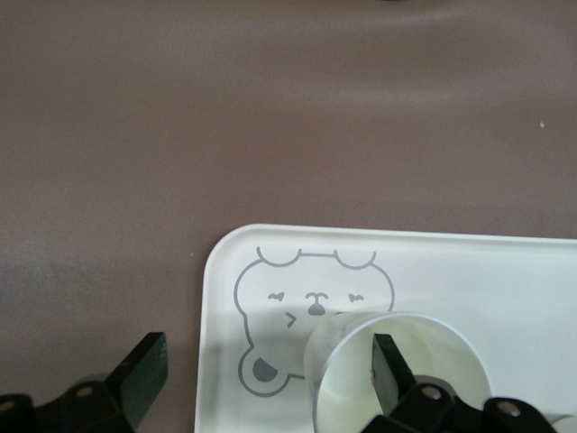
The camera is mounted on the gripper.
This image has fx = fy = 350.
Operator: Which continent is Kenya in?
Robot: Kenya is in Africa.
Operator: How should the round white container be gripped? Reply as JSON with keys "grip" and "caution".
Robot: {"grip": "pinch the wall with one finger inside and one outside", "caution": "squeeze gently and keep it upright"}
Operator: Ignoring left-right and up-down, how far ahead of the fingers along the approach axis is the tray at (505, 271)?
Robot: 0.079 metres.
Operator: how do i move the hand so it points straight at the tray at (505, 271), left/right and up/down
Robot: You'd go 0.159 metres to the right and 0.020 metres up.
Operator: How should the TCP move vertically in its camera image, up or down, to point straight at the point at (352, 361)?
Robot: Move the hand down.
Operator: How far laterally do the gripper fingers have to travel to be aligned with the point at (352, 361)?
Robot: From here, 0.048 metres to the right.
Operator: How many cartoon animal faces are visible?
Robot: There is one cartoon animal face visible.
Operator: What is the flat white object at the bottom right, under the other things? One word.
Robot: Tray
